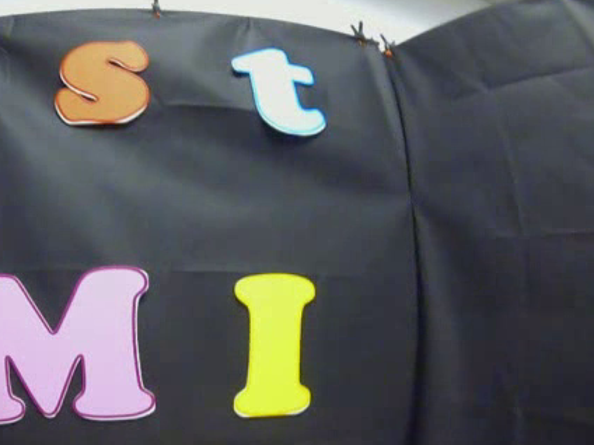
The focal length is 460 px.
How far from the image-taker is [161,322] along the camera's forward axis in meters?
0.81

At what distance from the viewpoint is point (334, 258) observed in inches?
40.52

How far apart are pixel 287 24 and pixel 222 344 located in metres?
1.04

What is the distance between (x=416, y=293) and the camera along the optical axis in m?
1.12

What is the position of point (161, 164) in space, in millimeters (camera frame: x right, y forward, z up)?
(-270, 918, 143)

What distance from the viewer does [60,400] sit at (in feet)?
2.24

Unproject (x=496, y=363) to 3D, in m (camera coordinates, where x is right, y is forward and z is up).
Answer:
(0.487, 0.943, -0.314)

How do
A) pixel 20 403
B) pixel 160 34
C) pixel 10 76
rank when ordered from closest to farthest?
pixel 20 403, pixel 10 76, pixel 160 34

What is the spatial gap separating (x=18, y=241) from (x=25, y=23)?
665 mm

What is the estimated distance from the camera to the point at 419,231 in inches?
46.98

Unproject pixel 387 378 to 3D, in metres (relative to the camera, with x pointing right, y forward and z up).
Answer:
(0.232, 1.012, -0.394)

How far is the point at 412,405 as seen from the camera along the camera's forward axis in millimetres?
1036

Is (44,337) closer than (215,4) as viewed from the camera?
Yes

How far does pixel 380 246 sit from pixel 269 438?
1.849 feet

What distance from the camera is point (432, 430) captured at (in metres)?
0.98

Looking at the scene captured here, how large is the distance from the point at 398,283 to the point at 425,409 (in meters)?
0.35

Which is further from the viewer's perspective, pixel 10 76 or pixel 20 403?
pixel 10 76

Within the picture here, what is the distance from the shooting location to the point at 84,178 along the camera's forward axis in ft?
2.75

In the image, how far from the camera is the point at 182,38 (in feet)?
3.50

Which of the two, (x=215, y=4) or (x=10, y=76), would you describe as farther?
(x=215, y=4)

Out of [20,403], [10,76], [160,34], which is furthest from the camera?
[160,34]

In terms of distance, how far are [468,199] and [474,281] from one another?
23.0 cm

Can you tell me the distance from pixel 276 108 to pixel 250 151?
0.17 metres
